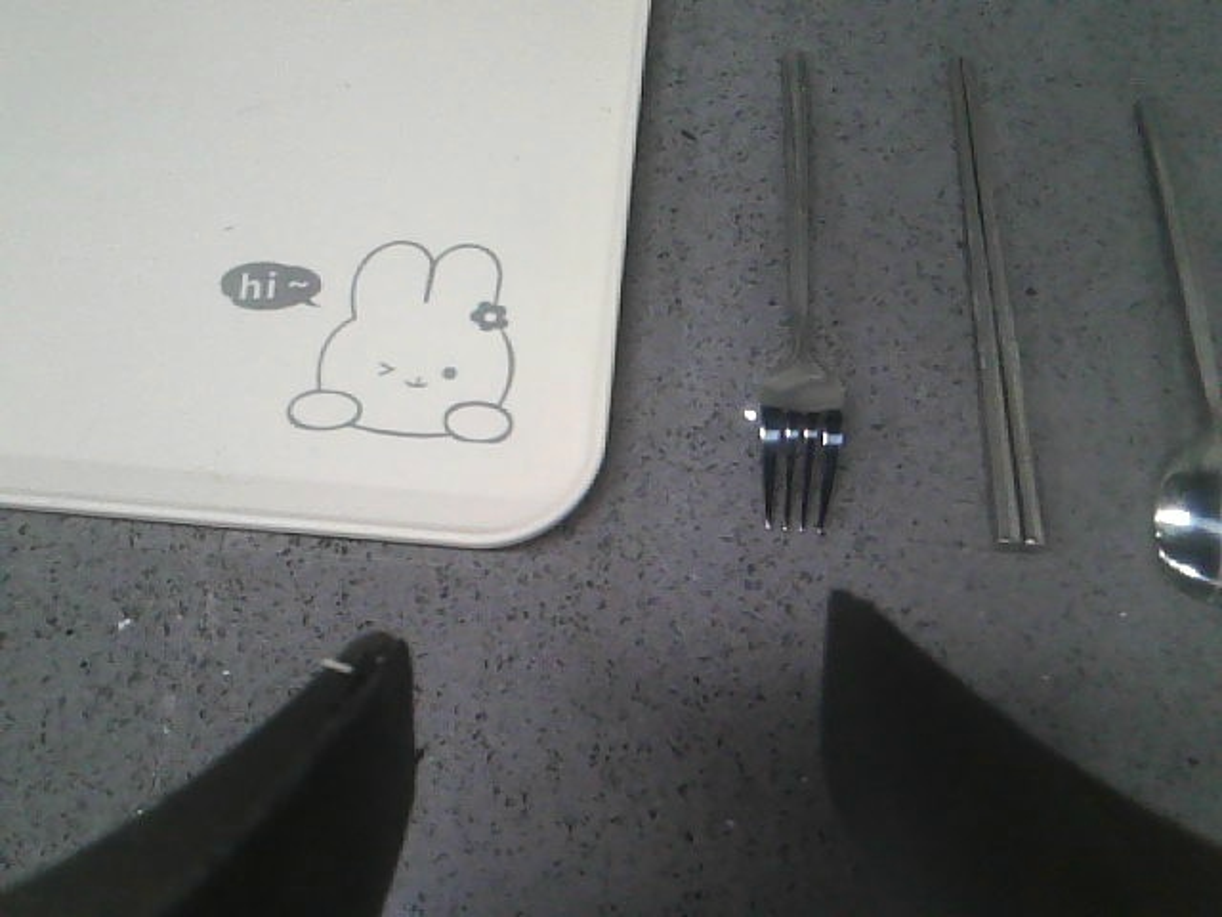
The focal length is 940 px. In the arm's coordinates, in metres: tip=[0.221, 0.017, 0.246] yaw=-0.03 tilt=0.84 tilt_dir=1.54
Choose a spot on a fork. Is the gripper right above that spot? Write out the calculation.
Fork: pixel (799, 415)
Where the gripper would land: (628, 816)
Error right in the image ≈ 0.053 m
Error up in the image ≈ 0.110 m
Image right, in the arm's axes = (cos(yaw), sin(yaw)) = (cos(-0.03), sin(-0.03)) = (1.000, -0.030)
Image up, in the arm's axes = (-sin(yaw), cos(yaw)) = (0.030, 1.000)
Move = error right × image right + error up × image up = 0.053 × (1.000, -0.030) + 0.110 × (0.030, 1.000) = (0.056, 0.108) m
New position = tip + move = (0.221, 0.017) + (0.056, 0.108) = (0.277, 0.125) m
Length of the move = √(0.056² + 0.108²) = 0.122 m
Lined up (within 0.02 m)? 0.122 ≥ 0.02, so no
